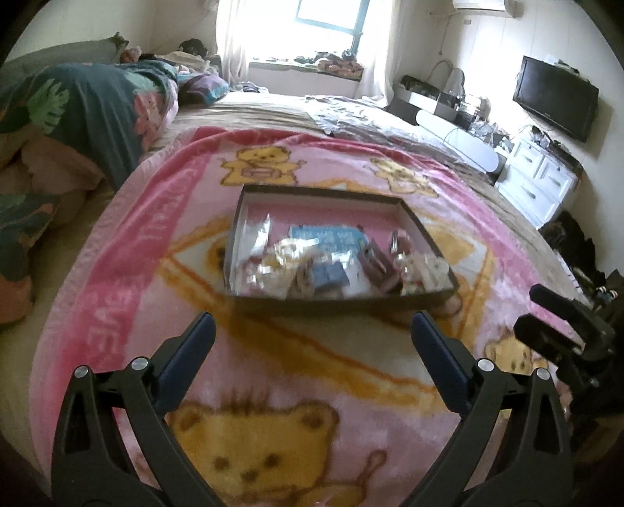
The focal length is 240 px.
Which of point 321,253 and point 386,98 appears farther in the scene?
point 386,98

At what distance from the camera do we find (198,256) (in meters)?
0.303

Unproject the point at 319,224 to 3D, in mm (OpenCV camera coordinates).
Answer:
(14, -39, 390)

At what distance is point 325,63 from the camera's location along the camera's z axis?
2.162m

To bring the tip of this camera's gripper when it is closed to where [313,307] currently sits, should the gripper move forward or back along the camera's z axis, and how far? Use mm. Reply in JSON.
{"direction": "forward", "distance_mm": 117}

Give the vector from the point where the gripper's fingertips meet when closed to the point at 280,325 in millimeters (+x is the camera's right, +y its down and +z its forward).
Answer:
(-32, 48, 118)

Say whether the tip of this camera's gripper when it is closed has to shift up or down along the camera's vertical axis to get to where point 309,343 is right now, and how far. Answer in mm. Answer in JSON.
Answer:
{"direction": "down", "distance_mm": 64}

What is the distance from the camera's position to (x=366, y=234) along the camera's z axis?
0.392 metres

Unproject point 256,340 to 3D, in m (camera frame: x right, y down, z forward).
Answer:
(-0.057, 0.094, 0.230)

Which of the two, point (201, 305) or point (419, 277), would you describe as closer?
point (201, 305)

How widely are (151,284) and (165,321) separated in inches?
2.47

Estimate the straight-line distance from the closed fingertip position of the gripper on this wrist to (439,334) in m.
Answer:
0.070

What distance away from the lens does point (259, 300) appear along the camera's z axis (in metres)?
0.229

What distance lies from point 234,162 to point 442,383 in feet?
1.828

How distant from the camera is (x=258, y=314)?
0.821 feet

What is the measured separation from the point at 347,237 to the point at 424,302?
15.3 cm

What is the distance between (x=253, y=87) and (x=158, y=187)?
87.80 inches

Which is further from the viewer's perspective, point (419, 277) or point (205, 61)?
point (205, 61)

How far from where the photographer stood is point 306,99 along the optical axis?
138.0 cm

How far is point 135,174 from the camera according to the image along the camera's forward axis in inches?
14.31

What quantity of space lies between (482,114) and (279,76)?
7.155 ft

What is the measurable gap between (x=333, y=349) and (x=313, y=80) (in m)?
2.882

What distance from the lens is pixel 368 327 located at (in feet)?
0.865

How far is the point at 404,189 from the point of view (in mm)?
559

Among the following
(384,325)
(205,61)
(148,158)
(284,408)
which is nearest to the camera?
(284,408)

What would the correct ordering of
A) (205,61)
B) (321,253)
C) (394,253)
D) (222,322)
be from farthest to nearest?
(205,61)
(394,253)
(321,253)
(222,322)

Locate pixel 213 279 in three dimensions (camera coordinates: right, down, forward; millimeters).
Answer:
(-122, 39, 279)
